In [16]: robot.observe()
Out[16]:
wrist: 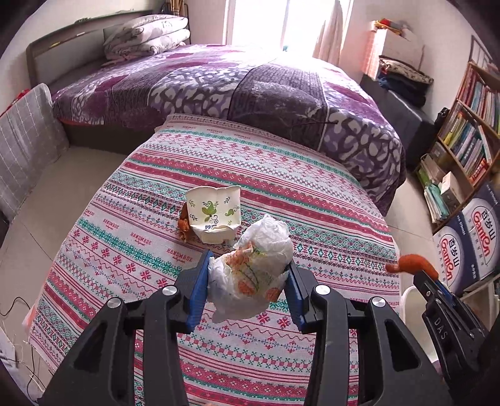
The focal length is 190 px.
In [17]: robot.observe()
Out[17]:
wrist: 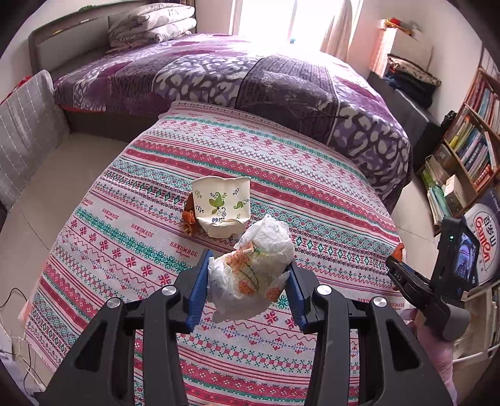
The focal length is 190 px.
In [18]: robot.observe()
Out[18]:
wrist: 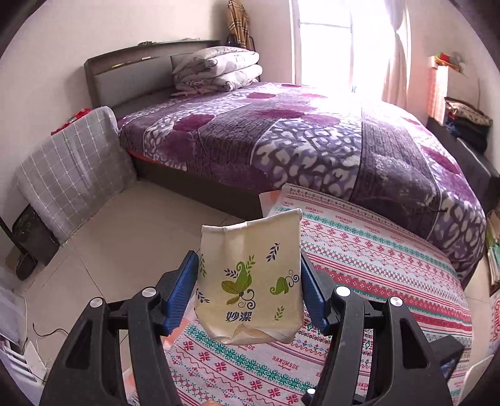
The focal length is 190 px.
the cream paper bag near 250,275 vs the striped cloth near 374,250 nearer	The cream paper bag
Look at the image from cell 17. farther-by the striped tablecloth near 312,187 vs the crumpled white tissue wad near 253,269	23.3 centimetres
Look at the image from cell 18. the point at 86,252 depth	66.2 centimetres
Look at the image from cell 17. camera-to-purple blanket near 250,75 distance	43.8 centimetres
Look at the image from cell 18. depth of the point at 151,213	83.6 centimetres
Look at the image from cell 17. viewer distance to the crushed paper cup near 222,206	26.2 centimetres
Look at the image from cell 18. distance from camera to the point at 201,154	62.4 centimetres
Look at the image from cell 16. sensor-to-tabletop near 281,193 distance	33.7 centimetres
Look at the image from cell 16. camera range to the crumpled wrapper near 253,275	9.3 centimetres
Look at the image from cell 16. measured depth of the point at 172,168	35.4 centimetres
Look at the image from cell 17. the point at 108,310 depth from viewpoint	5.5 centimetres
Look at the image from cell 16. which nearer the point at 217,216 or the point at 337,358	The point at 337,358
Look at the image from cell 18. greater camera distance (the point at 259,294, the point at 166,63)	The point at 166,63
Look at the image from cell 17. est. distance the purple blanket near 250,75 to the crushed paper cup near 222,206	40.2 centimetres
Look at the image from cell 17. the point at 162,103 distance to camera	50.0 centimetres
